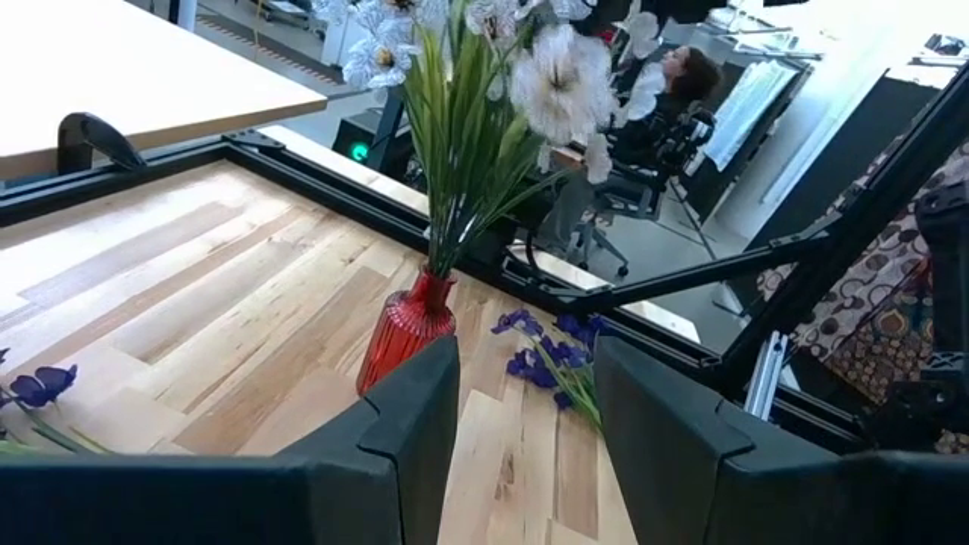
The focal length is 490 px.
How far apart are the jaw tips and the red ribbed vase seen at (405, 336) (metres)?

About 0.237 m.

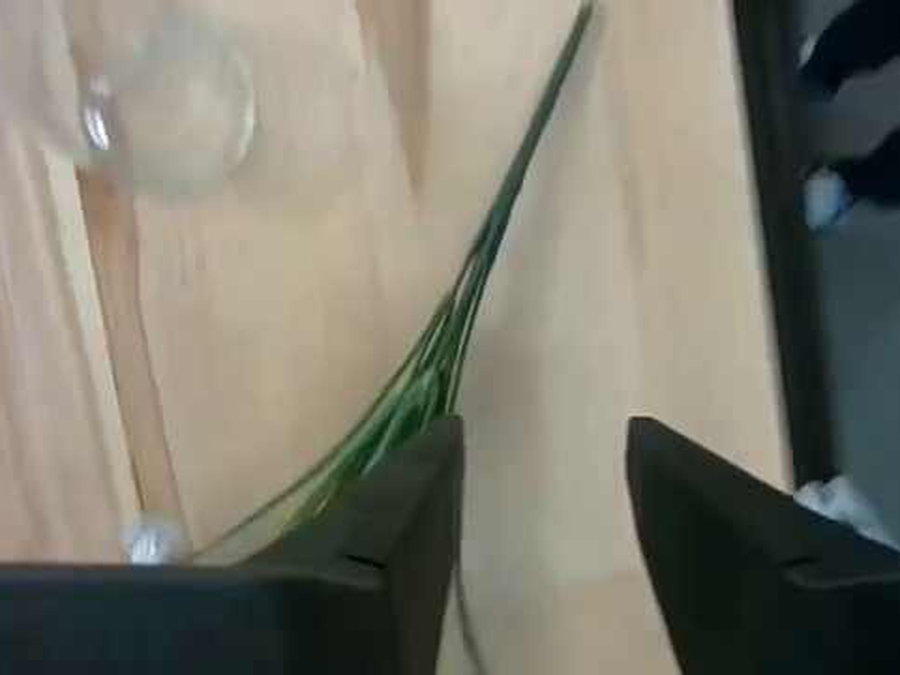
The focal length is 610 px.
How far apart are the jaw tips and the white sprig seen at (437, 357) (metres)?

About 0.102 m.

